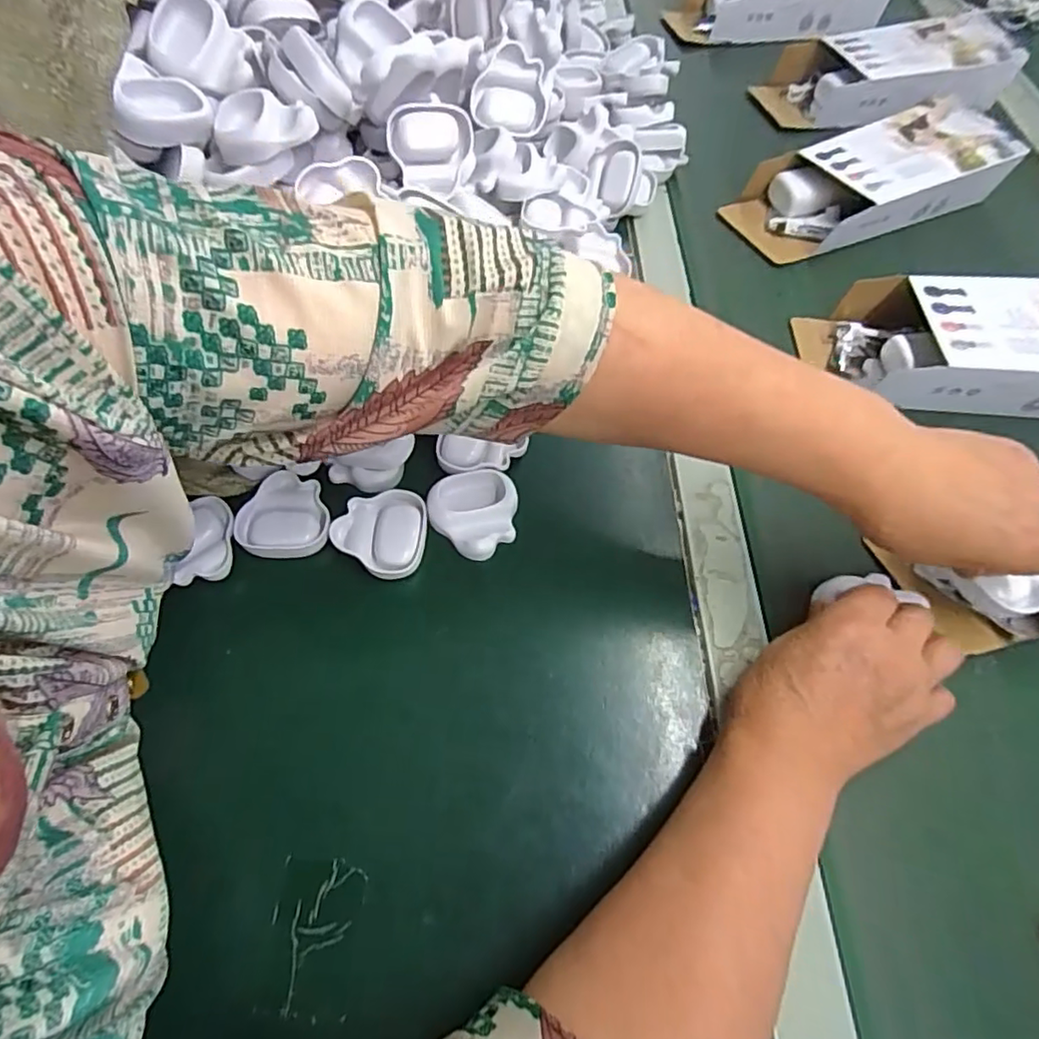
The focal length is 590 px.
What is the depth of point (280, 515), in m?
0.409
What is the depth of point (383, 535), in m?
0.400
